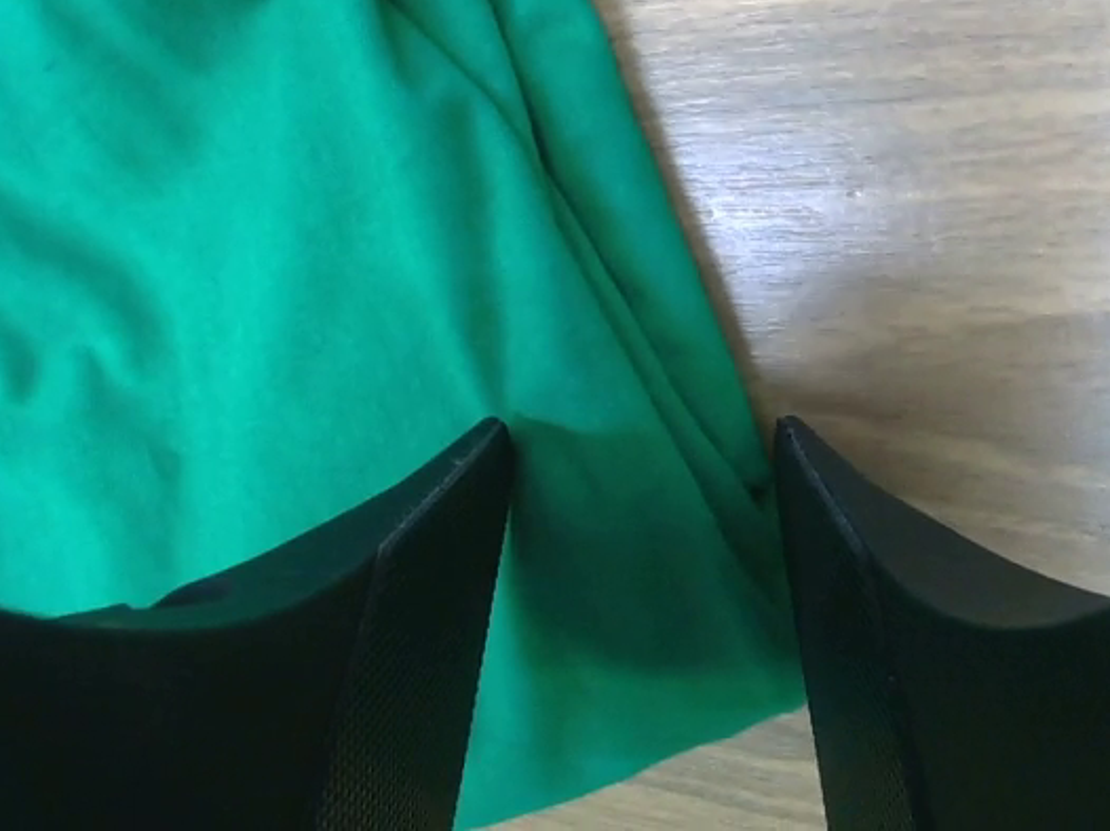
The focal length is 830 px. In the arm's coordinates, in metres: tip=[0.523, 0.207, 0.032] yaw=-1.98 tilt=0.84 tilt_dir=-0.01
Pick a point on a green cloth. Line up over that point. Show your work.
Green cloth: pixel (332, 207)
Going straight down, the gripper lands at: (638, 438)
Error right in the picture ~ -0.060 m
Error up in the picture ~ 0.043 m
Picture right, in the arm's axes = (cos(yaw), sin(yaw)) = (cos(-1.98), sin(-1.98)) = (-0.398, -0.917)
Picture up, in the arm's axes = (-sin(yaw), cos(yaw)) = (0.917, -0.398)
Move = error right * picture right + error up * picture up = -0.060 * (-0.398, -0.917) + 0.043 * (0.917, -0.398) = (0.063, 0.038) m
Target = tip + move = (0.523, 0.207) + (0.063, 0.038) = (0.586, 0.245) m
Distance to move = sqrt(0.063**2 + 0.038**2) = 0.074 m
Already lined up (within 0.02 m)? 0.074 >= 0.02, so no
